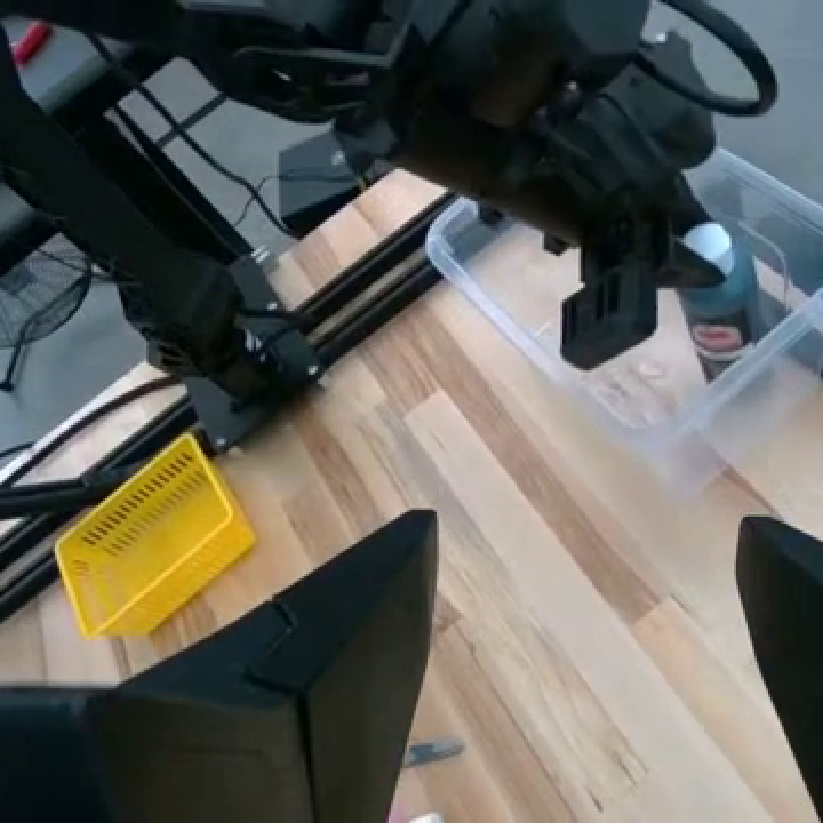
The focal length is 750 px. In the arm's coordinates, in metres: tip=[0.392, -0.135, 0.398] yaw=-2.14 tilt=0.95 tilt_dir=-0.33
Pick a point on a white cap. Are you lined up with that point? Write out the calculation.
White cap: at (709, 241)
Going straight down, the gripper lands at: (759, 793)
Offset right in the picture ~ 0.026 m, ignoring height (the point only appears left of the landing spot because of the viewpoint)
Offset up in the picture ~ 0.272 m
Picture right, in the arm's axes = (cos(yaw), sin(yaw)) = (cos(-2.14), sin(-2.14)) = (-0.539, -0.842)
Picture up, in the arm's axes = (-sin(yaw), cos(yaw)) = (0.842, -0.539)
Move = offset right * picture right + offset up * picture up = 0.026 * (-0.539, -0.842) + 0.272 * (0.842, -0.539) = (0.215, -0.169) m
Target = tip + move = (0.392, -0.135) + (0.215, -0.169) = (0.607, -0.304) m
Length of the move = sqrt(0.215**2 + (-0.169)**2) = 0.273 m
Lined up (within 0.02 m)? 0.273 >= 0.02, so no
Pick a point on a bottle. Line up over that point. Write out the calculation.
Bottle: at (718, 307)
Going straight down, the gripper lands at: (759, 793)
Offset right in the picture ~ 0.025 m, ignoring height (the point only appears left of the landing spot because of the viewpoint)
Offset up in the picture ~ 0.254 m
Picture right, in the arm's axes = (cos(yaw), sin(yaw)) = (cos(-2.14), sin(-2.14)) = (-0.539, -0.842)
Picture up, in the arm's axes = (-sin(yaw), cos(yaw)) = (0.842, -0.539)
Move = offset right * picture right + offset up * picture up = 0.025 * (-0.539, -0.842) + 0.254 * (0.842, -0.539) = (0.200, -0.158) m
Target = tip + move = (0.392, -0.135) + (0.200, -0.158) = (0.592, -0.293) m
Length of the move = sqrt(0.200**2 + (-0.158)**2) = 0.255 m
Lined up to begin with (within 0.02 m)? 0.255 >= 0.02, so no
